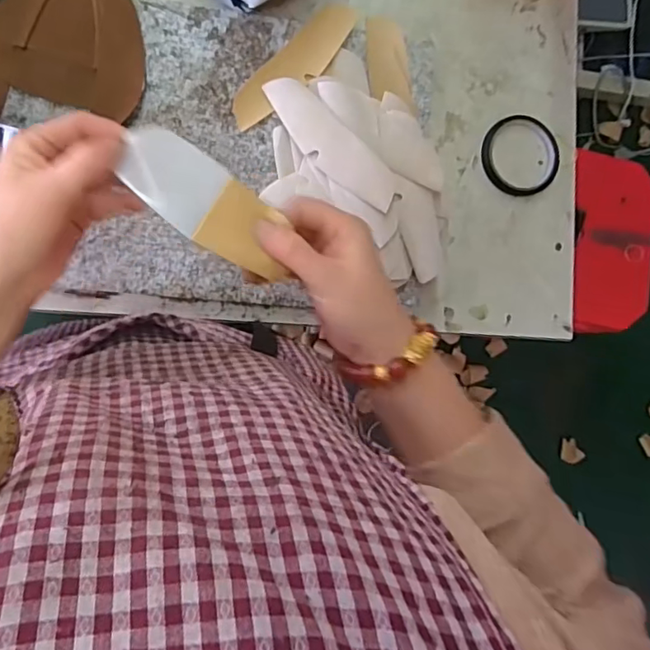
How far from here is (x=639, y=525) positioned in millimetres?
1654

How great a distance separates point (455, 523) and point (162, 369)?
0.171 m

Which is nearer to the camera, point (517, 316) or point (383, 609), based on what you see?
point (383, 609)

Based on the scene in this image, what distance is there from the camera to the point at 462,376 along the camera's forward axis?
1.418 meters

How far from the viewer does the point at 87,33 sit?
43.9cm

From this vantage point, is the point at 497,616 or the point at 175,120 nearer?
the point at 497,616

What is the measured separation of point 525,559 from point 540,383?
1.574 metres

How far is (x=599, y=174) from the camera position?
957 millimetres

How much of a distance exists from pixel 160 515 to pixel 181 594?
0.024m

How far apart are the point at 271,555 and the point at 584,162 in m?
0.960

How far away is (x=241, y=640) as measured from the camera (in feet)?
0.546

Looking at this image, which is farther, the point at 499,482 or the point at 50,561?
the point at 499,482

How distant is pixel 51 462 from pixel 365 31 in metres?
0.518

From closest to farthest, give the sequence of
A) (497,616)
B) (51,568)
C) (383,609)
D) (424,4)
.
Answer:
(51,568)
(383,609)
(497,616)
(424,4)

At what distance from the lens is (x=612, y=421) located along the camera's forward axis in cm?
170.1

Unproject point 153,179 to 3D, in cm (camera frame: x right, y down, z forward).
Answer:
(-10.4, -8.8, 29.6)

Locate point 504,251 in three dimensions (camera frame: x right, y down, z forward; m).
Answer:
(0.198, -0.092, 0.633)

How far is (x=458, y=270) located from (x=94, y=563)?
51.8 centimetres

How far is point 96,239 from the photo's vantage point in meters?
0.480

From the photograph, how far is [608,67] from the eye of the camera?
1.426 m

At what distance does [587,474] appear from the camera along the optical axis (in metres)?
1.754

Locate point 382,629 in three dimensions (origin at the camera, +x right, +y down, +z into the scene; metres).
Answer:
(0.014, 0.088, 0.184)

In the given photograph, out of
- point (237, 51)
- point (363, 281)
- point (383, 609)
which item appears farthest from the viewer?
point (237, 51)
